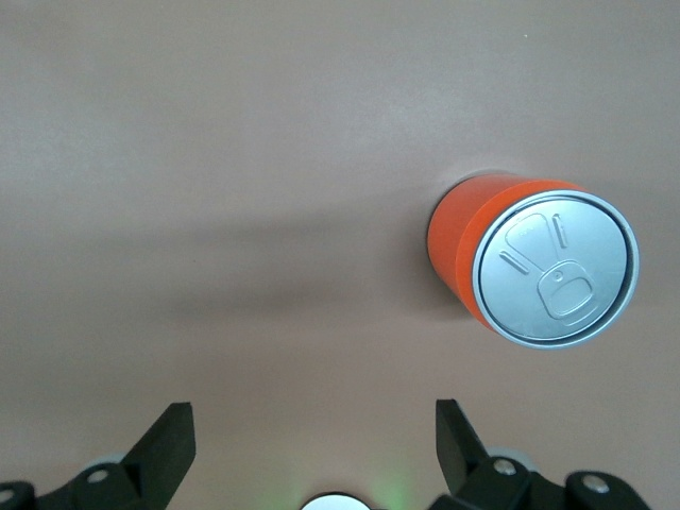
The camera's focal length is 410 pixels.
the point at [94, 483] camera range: 0.101 m
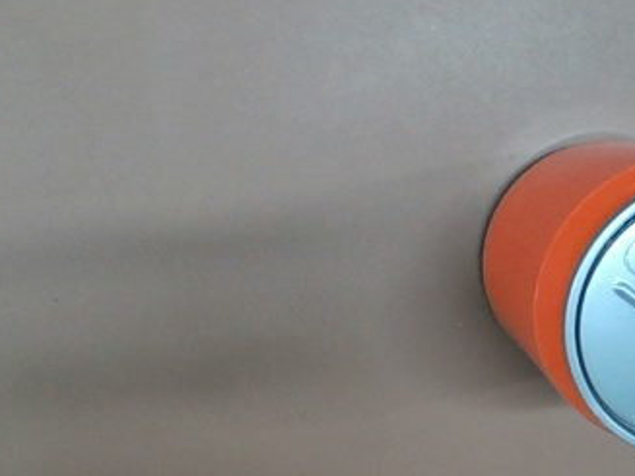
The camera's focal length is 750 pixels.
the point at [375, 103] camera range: 0.591 m
